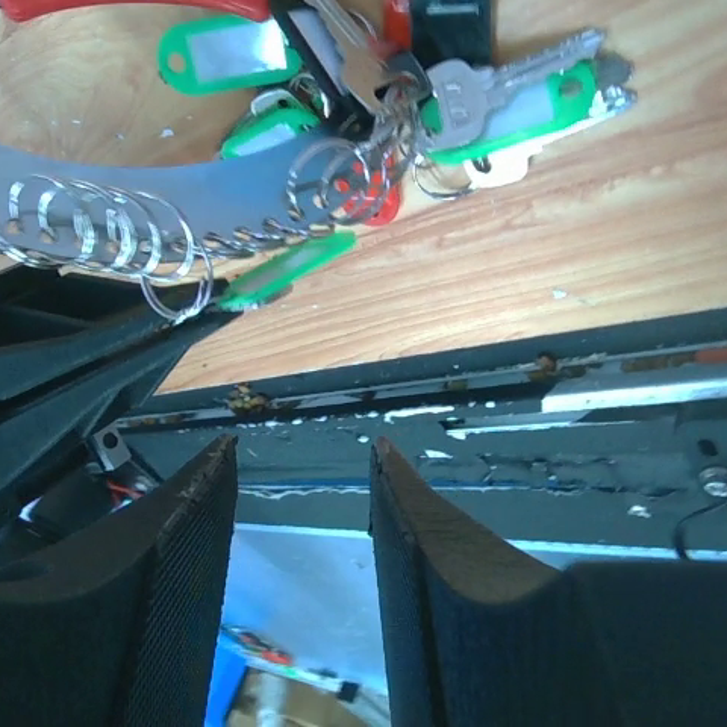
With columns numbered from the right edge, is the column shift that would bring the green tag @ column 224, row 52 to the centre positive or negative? negative
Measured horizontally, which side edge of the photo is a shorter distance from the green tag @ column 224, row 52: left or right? left
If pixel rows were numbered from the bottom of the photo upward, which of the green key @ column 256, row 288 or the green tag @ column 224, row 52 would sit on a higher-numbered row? the green tag
